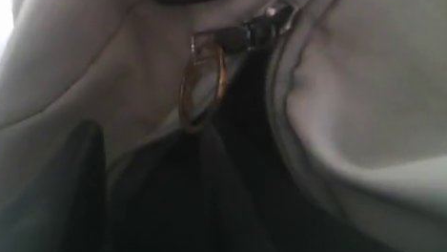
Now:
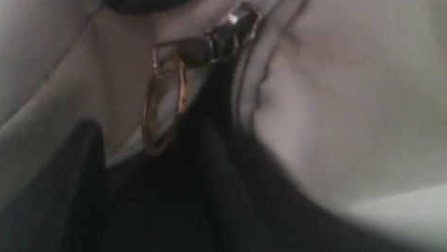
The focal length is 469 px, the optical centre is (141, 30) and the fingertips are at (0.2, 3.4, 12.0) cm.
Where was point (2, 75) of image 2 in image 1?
[56, 56]
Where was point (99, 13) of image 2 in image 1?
[141, 3]
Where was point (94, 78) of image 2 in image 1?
[135, 62]
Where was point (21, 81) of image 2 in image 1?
[72, 62]
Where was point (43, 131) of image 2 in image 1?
[89, 108]
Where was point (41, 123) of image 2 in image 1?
[88, 101]
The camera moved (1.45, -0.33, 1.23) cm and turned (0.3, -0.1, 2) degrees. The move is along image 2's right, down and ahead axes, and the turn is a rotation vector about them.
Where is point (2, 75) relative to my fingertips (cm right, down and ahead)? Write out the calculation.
Same point in image 1: (56, 56)
Lens distortion: small
Corrected for the turn = (56, 56) rotated by (-0.3, 0.1, -2) degrees = (58, 61)
Disparity in x = 58 - 2 = 56 px
Pixels from centre = 58 - 141 = -83 px
Depth = (focal length · move right - pixels from centre · move ahead) / disparity = (469 · 1.45 - (-83) · 1.23) / 56 = (680.05 - (-102.09)) / 56 = 782.14 / 56 = 14.0 cm
Right of the camera = (x - centre x) · depth / focal length = (2 - 141) · 14.0 / 469 = -4.1 cm
Down from the camera = (y - centre y) · depth / focal length = (75 - 30) · 14.0 / 469 = 1.3 cm
From the fingertips = (right, down, depth) - fingertips = (-4.1, 1.3, 14.0) - (0.2, 3.4, 12.0) = (-4.3, -2.1, 2.0) cm
Would closing now pinch that exact spot? no
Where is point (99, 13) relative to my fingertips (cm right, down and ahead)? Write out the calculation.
Same point in image 1: (141, 3)
Lens distortion: small
Corrected for the turn = (141, 3) rotated by (-0.3, 0.1, -2) degrees = (141, 5)
Disparity in x = 141 - 99 = 42 px
Pixels from centre = 141 - 141 = 0 px
Depth = (focal length · move right - pixels from centre · move ahead) / disparity = (469 · 1.45 - 0 · 1.23) / 42 = (680.05 - 0) / 42 = 680.05 / 42 = 16.2 cm
Right of the camera = (x - centre x) · depth / focal length = (99 - 141) · 16.2 / 469 = -1.5 cm
Down from the camera = (y - centre y) · depth / focal length = (13 - 30) · 16.2 / 469 = -0.6 cm
From the fingertips = (right, down, depth) - fingertips = (-1.5, -0.6, 16.2) - (0.2, 3.4, 12.0) = (-1.7, -4.0, 4.2) cm
Would closing now pinch that exact spot? no
